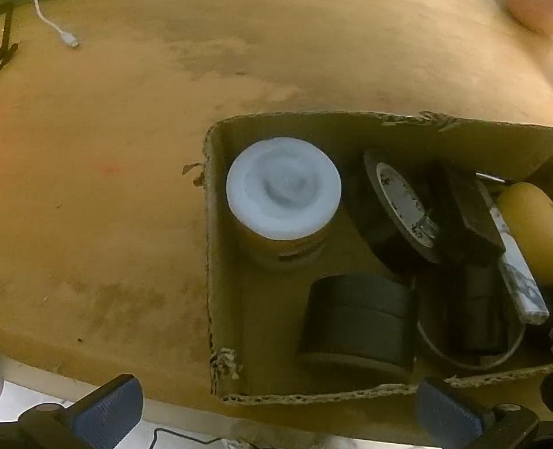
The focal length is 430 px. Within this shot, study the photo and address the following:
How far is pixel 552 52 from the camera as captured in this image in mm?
361

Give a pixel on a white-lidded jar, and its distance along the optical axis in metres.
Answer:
(283,197), 0.204 metres

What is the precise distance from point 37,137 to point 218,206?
200 millimetres

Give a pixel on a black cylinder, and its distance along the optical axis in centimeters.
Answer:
[356, 318], 18.5 centimeters

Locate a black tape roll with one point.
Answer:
[391,202]

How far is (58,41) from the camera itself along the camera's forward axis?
1.114 ft

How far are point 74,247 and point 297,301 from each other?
148 mm

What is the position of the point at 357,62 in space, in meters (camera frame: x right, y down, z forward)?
(0.065, -0.134, 0.329)

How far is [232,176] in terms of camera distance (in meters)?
0.20

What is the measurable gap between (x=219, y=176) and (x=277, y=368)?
0.11 metres

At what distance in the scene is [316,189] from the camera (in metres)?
0.20

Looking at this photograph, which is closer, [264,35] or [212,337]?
[212,337]

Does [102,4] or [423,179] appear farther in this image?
[102,4]

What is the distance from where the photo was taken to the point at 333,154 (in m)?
0.23

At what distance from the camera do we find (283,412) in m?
0.22

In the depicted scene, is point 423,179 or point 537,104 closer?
point 423,179

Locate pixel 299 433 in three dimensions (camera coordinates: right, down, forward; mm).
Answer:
(13, 115, 219)

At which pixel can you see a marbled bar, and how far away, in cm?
[520,277], 19.2 cm

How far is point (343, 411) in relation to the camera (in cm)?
22.3

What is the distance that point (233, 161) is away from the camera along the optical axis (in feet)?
0.71

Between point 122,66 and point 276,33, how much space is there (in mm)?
129
